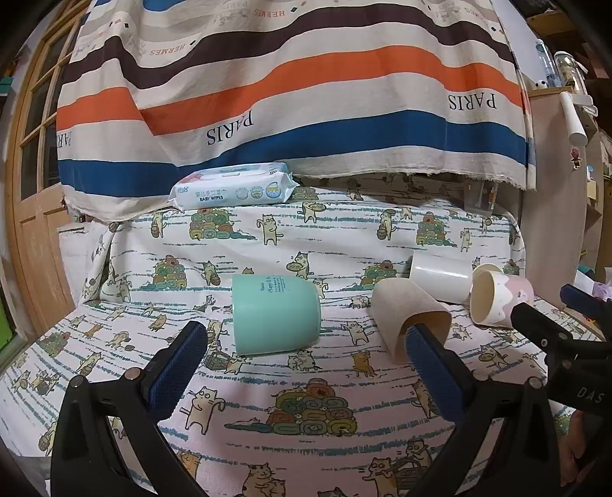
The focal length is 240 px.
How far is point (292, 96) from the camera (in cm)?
35.4
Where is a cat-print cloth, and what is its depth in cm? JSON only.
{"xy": [332, 411], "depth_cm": 17.2}
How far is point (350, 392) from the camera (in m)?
0.194
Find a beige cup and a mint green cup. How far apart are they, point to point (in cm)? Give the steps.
Beige cup: at (400, 304), depth ≈ 24.0 cm
Mint green cup: at (277, 311), depth ≈ 21.9 cm
Offset in the image plane ≈ 13.1 cm
Depth offset = 24.0 - 21.9 = 2.1 cm
Total distance = √(offset in the image plane² + depth offset²) = √(13.1² + 2.1²) = 13.3 cm
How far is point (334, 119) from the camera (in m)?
0.365
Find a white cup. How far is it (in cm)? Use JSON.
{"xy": [445, 278], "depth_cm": 32.9}
